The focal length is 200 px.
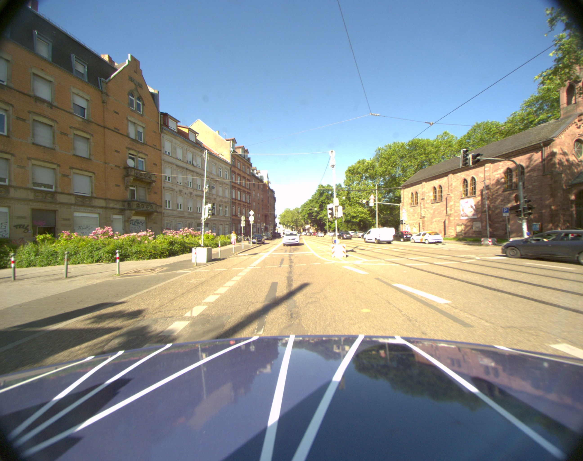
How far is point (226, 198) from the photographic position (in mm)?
38395

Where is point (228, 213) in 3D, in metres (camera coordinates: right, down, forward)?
(-12.29, -3.77, 39.27)

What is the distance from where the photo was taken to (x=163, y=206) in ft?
83.0

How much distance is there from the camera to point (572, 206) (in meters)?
19.3

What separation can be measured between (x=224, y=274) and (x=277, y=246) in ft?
52.6

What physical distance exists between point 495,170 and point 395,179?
25.1 meters

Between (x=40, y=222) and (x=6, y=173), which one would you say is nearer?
(x=6, y=173)

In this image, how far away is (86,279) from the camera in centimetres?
754

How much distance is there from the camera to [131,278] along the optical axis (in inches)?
308

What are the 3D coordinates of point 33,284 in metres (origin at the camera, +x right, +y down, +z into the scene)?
(-8.86, 1.77, 6.99)

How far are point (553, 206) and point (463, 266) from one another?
18468 mm

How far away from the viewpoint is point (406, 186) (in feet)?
120

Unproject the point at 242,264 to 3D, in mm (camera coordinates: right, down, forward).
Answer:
(-2668, 1669, 10876)

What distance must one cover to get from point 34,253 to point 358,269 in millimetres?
15426

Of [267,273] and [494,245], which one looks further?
[494,245]

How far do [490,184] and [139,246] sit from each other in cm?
3470

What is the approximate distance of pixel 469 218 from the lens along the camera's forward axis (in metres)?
26.2

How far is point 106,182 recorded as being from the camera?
1952 centimetres

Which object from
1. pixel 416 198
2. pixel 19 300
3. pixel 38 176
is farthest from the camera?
pixel 416 198

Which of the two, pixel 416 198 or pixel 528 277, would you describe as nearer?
pixel 528 277

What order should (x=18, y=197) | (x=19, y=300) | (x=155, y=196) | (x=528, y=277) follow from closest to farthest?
(x=19, y=300), (x=528, y=277), (x=18, y=197), (x=155, y=196)

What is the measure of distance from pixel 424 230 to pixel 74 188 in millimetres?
42541

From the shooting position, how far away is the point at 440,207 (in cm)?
3031
